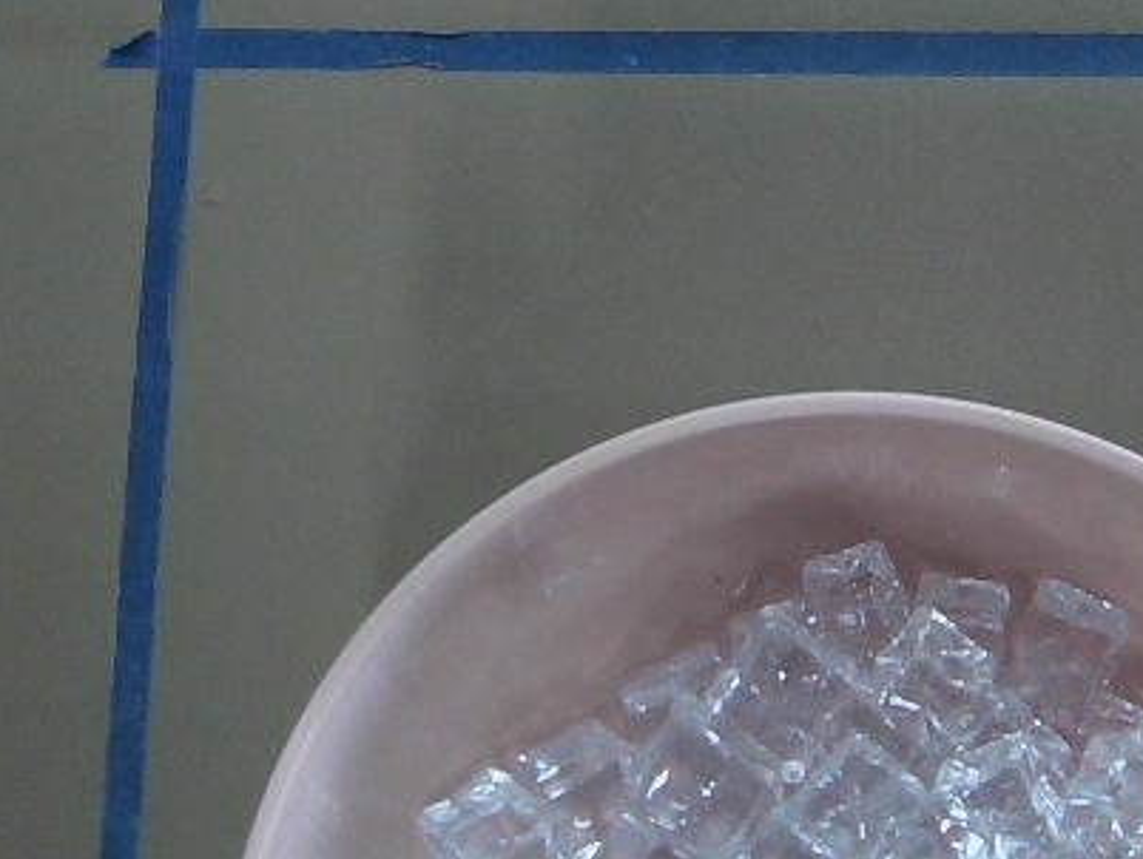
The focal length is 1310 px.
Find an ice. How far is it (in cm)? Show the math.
Location: (1070, 644)
Endpoints: (1040, 712), (1091, 595)
Span in the image = √((1091 - 1040)² + (712 - 595)²) = 128 px
Actual span ≈ 2.5 cm
Depth = focal length × actual span / span in the image = 1310 × 2.5 / 128 = 25.6 cm
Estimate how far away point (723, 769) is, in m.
0.258
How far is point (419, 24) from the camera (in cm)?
32.2
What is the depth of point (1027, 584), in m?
0.267
